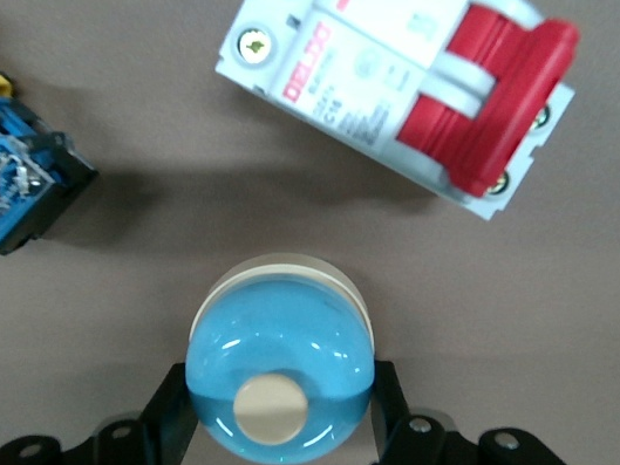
The z-distance from the camera to the surface at column 574, row 193 is 5.9 inches.
The range from the camera to the surface at column 585, row 65 is 5.5 inches.
The depth of the surface at column 25, row 67 is 5.5 inches.
